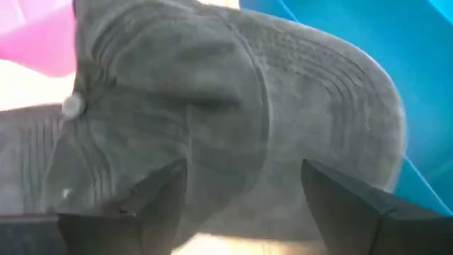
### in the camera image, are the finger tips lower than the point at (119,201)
no

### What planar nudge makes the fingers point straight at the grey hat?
1.1 cm left and 3.3 cm up

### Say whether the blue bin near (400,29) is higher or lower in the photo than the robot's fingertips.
higher

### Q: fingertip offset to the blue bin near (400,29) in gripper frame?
16.2 cm right, 6.9 cm up and 14.6 cm forward

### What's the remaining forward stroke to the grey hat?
~2.6 cm

